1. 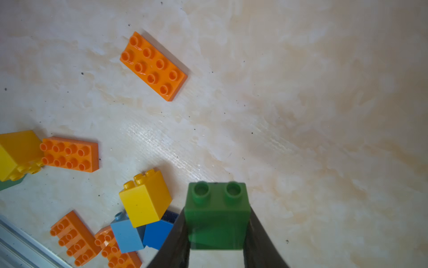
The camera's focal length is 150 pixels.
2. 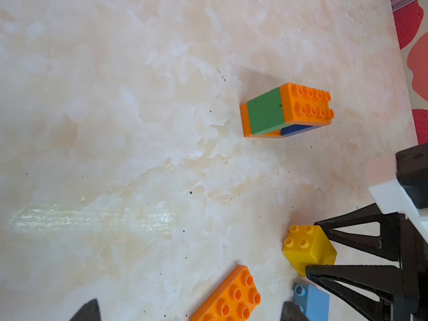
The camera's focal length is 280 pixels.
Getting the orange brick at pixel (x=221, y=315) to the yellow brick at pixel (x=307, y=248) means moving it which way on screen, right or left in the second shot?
right
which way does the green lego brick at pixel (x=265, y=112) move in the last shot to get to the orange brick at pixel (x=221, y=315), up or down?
down
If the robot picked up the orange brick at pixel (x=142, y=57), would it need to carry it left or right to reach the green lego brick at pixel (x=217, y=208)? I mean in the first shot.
right
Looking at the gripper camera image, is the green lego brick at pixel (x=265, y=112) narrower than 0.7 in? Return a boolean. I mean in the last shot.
false
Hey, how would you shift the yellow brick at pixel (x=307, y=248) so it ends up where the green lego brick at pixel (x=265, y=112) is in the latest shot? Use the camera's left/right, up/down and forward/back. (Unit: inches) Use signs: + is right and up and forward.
-1.6, 4.7, -0.2
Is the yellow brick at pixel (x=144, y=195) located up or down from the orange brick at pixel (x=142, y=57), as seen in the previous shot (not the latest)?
down
